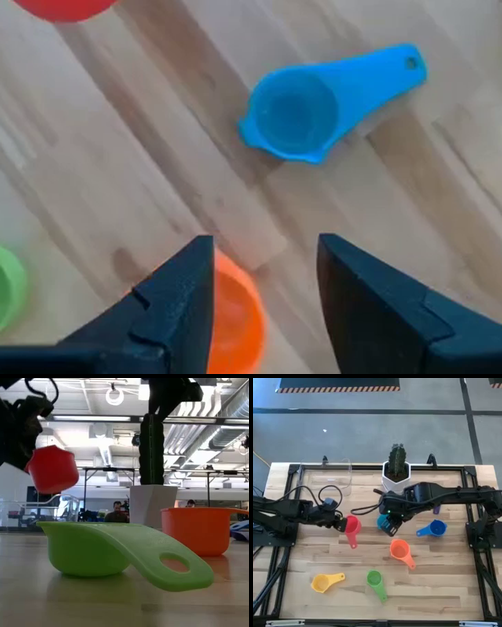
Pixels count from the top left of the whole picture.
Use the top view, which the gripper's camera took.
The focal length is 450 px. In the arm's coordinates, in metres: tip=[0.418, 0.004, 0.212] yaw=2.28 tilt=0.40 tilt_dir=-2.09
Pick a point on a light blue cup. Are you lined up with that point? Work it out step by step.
Light blue cup: at (309, 107)
Spot straight below the gripper: (283, 207)
Offset right in the image ≈ 0.018 m
Offset up in the image ≈ 0.072 m
Image right, in the arm's axes = (cos(yaw), sin(yaw)) = (cos(2.28), sin(2.28)) = (-0.651, 0.759)
Image up, in the arm's axes = (-sin(yaw), cos(yaw)) = (-0.759, -0.651)
Move = offset right * image right + offset up * image up = 0.018 * (-0.651, 0.759) + 0.072 * (-0.759, -0.651) = (-0.066, -0.033) m
Goal = tip + move = (0.418, 0.004) + (-0.066, -0.033) = (0.352, -0.029) m
Length of the move = sqrt((-0.066)^2 + (-0.033)^2) = 0.074 m
Lined up (within 0.02 m)? 0.074 >= 0.02, so no
